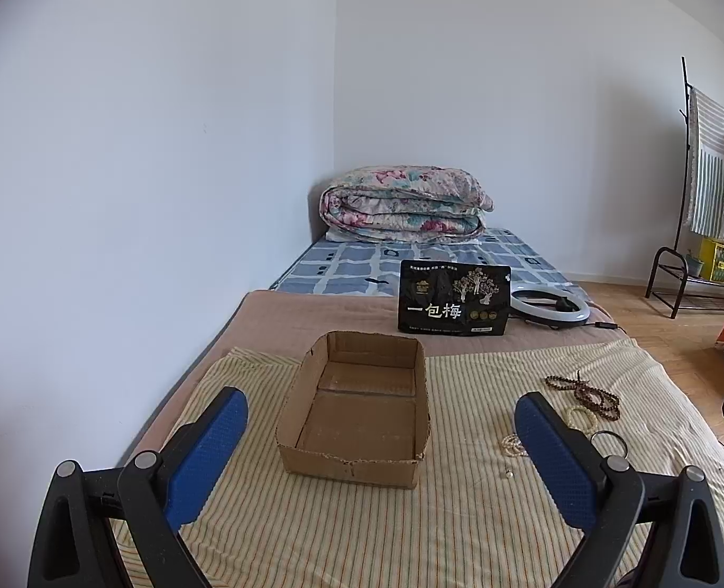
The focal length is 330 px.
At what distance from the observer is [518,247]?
4.644ft

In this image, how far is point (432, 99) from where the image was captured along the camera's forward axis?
5.096 ft

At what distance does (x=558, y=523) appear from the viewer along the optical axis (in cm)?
25.3

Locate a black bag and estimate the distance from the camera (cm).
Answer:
[454, 298], 65.1 cm

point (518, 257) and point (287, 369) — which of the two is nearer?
point (287, 369)

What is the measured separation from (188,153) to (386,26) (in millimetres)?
1610

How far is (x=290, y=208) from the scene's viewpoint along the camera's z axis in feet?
3.652

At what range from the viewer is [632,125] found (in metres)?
1.371

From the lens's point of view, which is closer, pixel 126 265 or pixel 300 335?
pixel 126 265

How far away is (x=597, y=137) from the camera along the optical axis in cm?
147.0

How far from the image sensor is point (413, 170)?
52.41 inches

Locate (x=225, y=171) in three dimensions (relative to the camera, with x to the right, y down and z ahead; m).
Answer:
(-0.309, -0.275, 0.651)

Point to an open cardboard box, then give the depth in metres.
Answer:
[358,416], 0.447 metres

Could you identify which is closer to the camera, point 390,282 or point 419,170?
point 390,282

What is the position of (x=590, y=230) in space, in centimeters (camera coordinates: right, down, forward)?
(147.2, -42.3, 170.7)

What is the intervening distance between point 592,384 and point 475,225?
100.1 centimetres

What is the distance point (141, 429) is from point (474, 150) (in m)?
1.884

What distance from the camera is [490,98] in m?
1.505

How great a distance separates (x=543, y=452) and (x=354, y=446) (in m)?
0.351
